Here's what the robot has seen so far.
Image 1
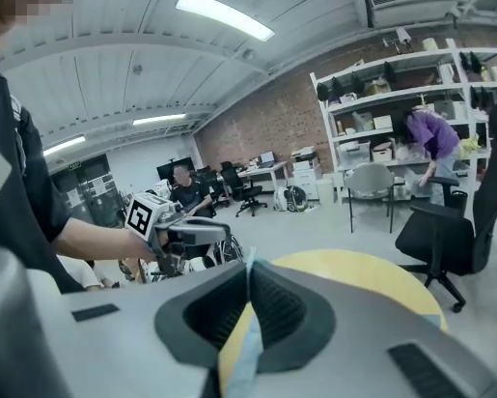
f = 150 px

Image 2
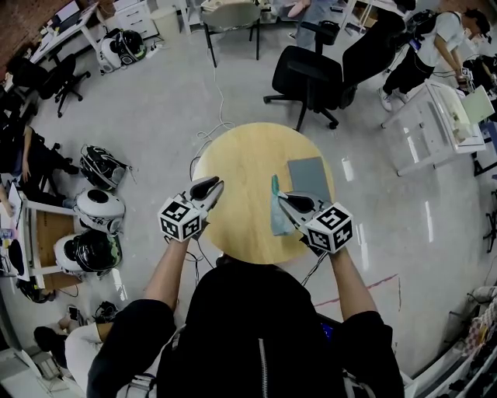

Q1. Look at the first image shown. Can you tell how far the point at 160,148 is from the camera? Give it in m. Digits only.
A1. 4.16

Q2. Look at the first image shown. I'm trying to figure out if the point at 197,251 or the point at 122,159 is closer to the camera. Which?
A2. point at 197,251

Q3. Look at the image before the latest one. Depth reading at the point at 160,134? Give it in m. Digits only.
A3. 3.95

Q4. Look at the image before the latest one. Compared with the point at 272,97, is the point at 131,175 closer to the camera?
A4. No.

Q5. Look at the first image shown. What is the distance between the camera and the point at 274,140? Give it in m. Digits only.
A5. 3.08

